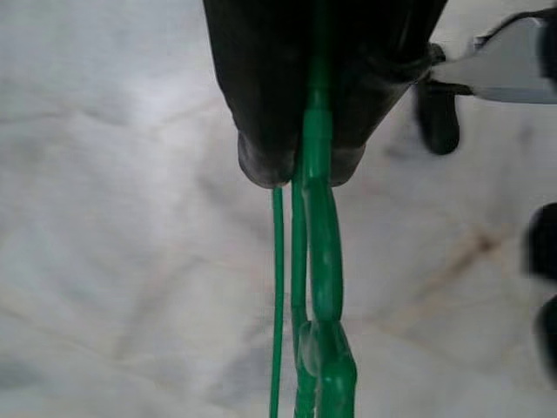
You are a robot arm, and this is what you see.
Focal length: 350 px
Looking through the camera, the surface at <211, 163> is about 59 centimeters away.
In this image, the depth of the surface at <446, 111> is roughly 57 centimeters.
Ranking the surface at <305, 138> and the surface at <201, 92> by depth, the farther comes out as the surface at <201, 92>.
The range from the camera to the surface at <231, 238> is 60 centimeters.
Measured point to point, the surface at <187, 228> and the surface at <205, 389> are 28 centimeters apart.
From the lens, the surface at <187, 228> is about 60 centimeters away.
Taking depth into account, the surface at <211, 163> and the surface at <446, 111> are 40 centimeters apart.
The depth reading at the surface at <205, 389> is 60 centimeters.
